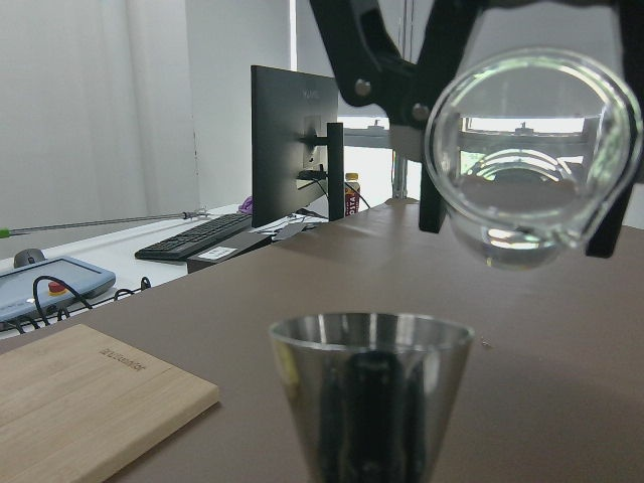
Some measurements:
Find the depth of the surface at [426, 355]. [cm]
9.8
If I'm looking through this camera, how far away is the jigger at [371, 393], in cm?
9.8
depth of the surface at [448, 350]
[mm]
102
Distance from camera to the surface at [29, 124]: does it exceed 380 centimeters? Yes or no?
no
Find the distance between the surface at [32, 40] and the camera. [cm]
226.7
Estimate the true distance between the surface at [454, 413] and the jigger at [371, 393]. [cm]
38.0
